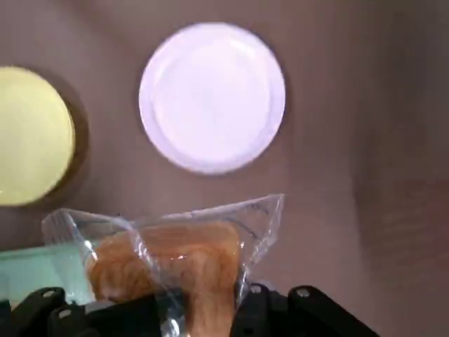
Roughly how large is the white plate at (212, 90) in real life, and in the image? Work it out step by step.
Real size ≈ 19.0 cm
Opposite edges: (212, 23), (212, 173)
Size in pixels = 173 - 23 = 150 px
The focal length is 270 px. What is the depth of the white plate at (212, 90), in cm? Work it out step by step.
Distance = focal length × real size / size in pixels = 270 × 19.0 / 150 = 34.2 cm
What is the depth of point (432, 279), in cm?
33.9
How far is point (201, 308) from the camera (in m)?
0.121
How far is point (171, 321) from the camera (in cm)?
12.1
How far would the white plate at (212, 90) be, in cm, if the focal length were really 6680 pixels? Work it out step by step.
Distance = focal length × real size / size in pixels = 6680 × 19.0 / 150 = 846.1 cm
